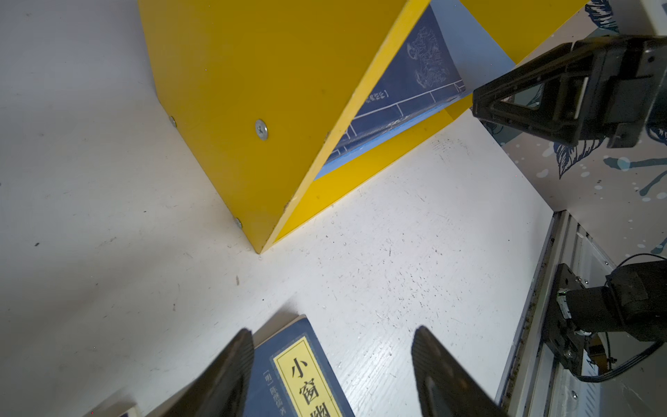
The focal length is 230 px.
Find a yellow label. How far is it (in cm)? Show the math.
Position in the image: (299, 371)
Opposite edges: (288, 392), (323, 376)
Apparent size = √((323 - 288)² + (392 - 376)²) = 38 px
Physical size ≈ 3.1 cm
Depth = focal length · physical size / apparent size = 230 · 3.1 / 38 = 18.8 cm
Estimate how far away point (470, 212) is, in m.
0.425
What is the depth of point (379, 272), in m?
0.291
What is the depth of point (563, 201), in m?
0.603
